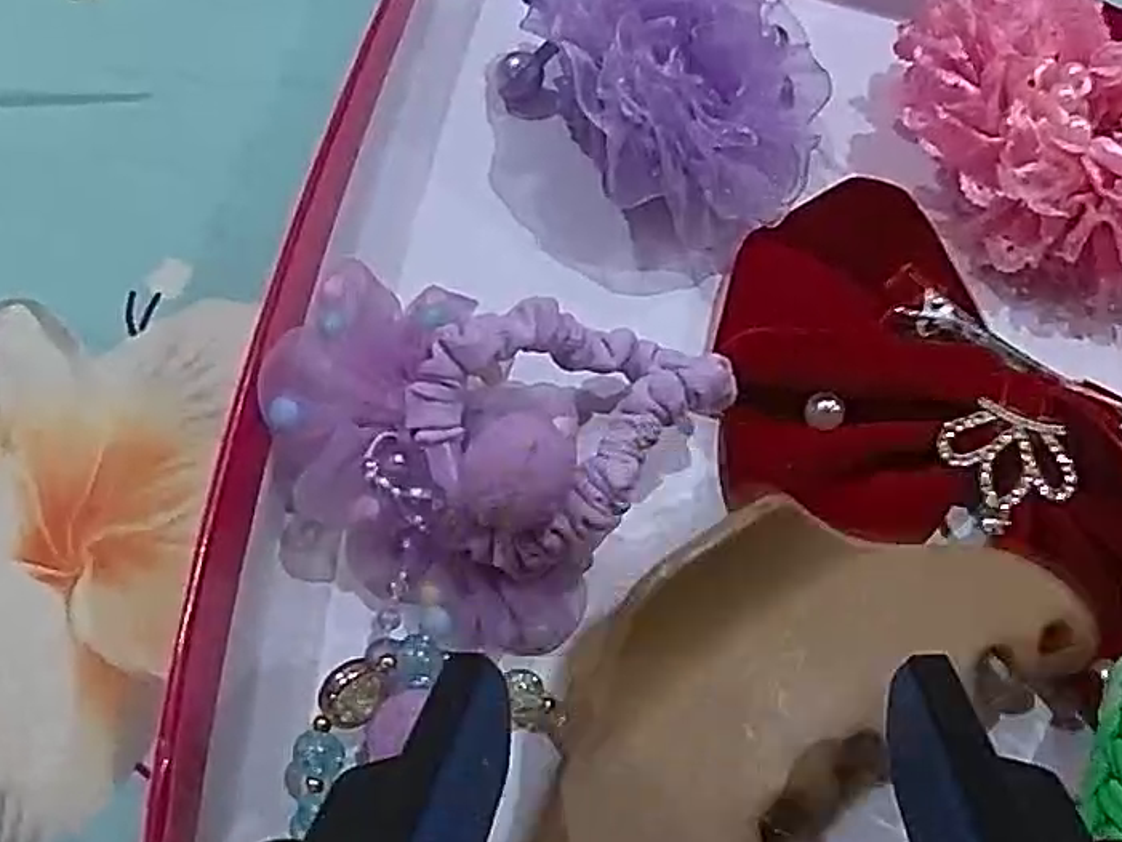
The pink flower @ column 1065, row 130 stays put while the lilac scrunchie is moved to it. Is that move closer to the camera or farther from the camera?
farther
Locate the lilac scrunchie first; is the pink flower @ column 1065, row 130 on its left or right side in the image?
right
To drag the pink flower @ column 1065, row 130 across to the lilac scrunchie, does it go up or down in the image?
down
